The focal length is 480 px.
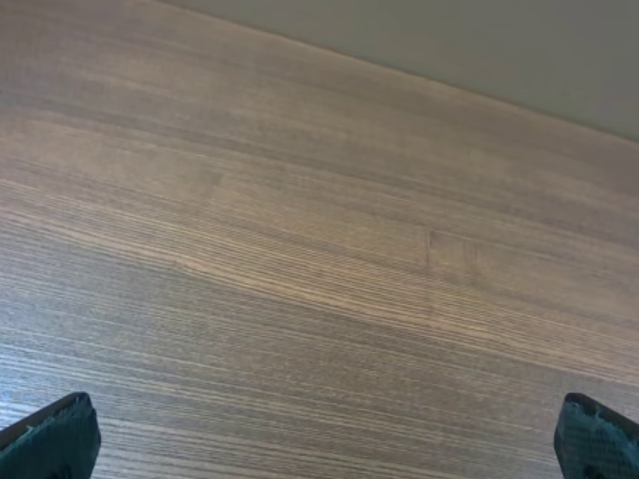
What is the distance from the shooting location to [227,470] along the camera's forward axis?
0.698 feet

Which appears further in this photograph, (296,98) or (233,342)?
(296,98)

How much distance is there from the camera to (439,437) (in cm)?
24.6

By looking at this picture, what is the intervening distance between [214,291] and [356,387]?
3.92 inches

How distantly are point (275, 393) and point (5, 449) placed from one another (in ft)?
0.60

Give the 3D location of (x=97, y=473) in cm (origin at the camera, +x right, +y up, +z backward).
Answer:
(-9.4, -10.0, -20.0)

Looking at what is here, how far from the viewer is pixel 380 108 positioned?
493mm

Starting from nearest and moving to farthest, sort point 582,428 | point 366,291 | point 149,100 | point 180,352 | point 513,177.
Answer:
point 582,428, point 180,352, point 366,291, point 149,100, point 513,177

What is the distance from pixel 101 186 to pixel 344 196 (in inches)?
6.87

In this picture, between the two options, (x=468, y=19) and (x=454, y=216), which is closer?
(x=454, y=216)

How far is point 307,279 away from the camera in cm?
30.5

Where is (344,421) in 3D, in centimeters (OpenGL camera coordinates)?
(1.3, -9.4, -24.2)

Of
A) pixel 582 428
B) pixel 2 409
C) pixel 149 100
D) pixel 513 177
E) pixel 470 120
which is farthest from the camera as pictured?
pixel 470 120

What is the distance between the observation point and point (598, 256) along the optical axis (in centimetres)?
39.3

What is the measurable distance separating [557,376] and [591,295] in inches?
3.77

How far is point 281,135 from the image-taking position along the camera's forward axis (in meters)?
0.42

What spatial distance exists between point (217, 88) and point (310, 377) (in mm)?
305

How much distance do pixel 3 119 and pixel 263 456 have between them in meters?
0.31

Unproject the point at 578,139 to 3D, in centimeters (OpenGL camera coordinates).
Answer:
(30.5, 11.8, -55.1)

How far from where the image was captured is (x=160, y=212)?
31.8 centimetres

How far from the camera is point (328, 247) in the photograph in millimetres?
329

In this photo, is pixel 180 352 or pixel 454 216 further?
pixel 454 216

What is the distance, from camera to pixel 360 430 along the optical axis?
0.786 ft
